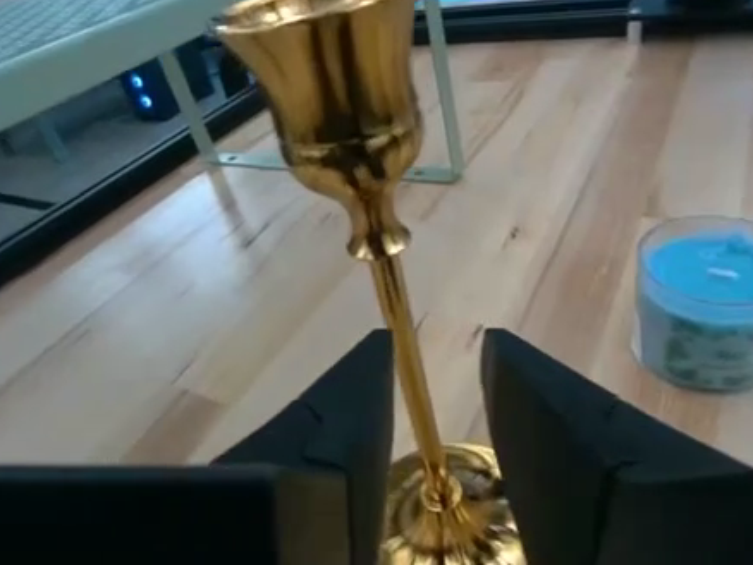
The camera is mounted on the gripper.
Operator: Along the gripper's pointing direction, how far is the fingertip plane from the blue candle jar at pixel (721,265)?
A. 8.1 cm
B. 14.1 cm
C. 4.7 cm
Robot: A
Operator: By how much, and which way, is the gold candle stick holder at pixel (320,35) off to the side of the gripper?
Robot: Left 1.9 cm.
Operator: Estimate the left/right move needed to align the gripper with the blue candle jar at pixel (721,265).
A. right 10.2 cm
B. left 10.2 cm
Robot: A
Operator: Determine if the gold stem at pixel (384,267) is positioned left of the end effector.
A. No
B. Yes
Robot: B
